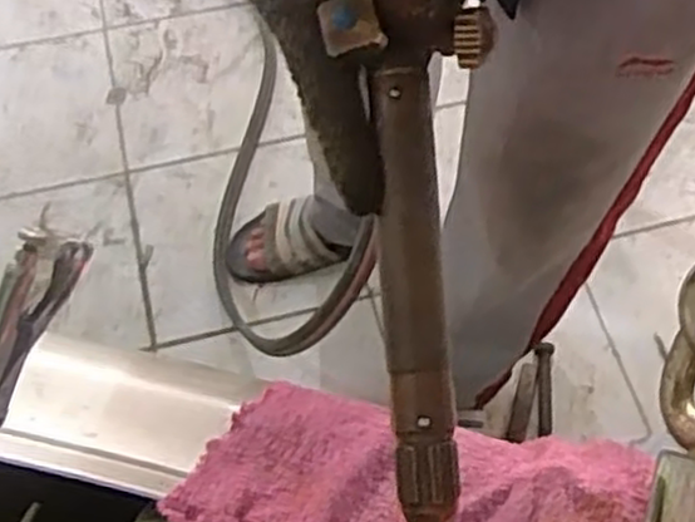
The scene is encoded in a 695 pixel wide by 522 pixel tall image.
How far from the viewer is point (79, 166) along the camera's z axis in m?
1.478

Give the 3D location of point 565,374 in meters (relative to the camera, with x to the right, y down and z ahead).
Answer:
(0.302, 0.158, 1.221)

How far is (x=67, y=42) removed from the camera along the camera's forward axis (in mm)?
1640

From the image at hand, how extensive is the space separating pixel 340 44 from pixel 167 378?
10.30 inches

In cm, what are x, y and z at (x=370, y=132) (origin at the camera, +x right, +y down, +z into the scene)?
(1.0, -5.2, 36.6)

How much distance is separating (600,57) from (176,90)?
1.094m

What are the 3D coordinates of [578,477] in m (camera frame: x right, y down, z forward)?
(0.122, 0.114, 0.460)

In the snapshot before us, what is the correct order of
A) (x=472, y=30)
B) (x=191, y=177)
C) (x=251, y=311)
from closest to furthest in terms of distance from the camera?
(x=472, y=30) → (x=251, y=311) → (x=191, y=177)

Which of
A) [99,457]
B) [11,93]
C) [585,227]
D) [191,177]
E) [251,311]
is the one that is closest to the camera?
[99,457]

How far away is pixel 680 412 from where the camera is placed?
39.8 cm

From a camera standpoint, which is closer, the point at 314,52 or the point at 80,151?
the point at 314,52

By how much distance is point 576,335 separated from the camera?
124.7 cm

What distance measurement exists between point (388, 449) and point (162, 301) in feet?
2.871

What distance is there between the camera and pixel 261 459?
1.619 ft

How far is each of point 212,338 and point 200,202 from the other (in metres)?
0.226

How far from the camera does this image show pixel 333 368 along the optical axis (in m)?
1.238

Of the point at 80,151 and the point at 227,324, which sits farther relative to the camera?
the point at 80,151

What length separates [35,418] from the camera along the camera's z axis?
510 millimetres

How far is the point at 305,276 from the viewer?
4.284 feet

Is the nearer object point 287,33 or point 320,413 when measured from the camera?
point 287,33

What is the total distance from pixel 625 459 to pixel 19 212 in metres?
1.197

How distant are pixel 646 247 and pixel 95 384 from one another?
101.8 cm

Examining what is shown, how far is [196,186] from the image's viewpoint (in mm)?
1425
